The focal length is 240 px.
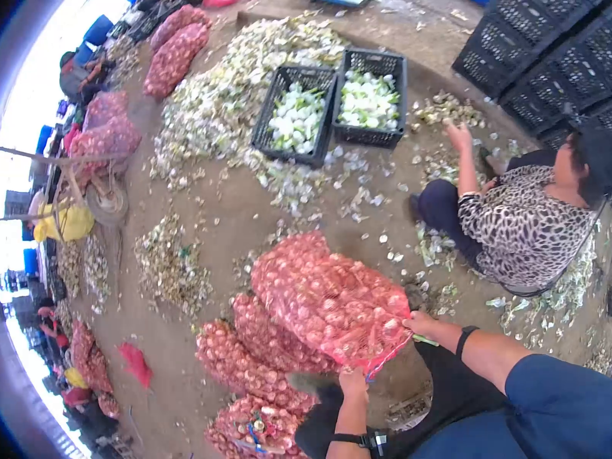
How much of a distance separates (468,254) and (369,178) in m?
0.578

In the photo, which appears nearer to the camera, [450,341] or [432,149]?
[450,341]

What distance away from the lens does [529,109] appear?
66.4 cm

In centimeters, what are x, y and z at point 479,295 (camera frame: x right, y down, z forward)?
(93.2, 37.3, 99.2)

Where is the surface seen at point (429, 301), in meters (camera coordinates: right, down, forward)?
(0.612, 0.368, 1.031)

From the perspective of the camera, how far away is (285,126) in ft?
3.407

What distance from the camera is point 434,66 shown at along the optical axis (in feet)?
2.949

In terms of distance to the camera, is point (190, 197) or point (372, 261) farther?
point (190, 197)

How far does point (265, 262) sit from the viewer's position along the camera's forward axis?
97.9 cm

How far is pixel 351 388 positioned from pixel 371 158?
97.4 cm

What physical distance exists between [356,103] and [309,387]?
1.234 m

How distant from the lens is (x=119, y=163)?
1343 millimetres

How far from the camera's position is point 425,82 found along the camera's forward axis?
3.197ft

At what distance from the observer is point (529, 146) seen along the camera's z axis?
81.4 centimetres

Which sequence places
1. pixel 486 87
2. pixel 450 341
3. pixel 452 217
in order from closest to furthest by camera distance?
pixel 450 341 < pixel 452 217 < pixel 486 87

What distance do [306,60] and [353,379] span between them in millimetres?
1432

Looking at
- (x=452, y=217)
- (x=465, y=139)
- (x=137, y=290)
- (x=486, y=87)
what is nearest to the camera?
(x=465, y=139)

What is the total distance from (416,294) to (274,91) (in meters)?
1.202

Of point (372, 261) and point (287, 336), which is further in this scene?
point (372, 261)

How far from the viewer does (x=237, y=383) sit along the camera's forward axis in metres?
0.926

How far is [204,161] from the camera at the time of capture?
4.115ft

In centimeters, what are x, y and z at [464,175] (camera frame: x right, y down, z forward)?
(46.5, -16.2, 57.1)

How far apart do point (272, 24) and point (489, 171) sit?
1.535 metres
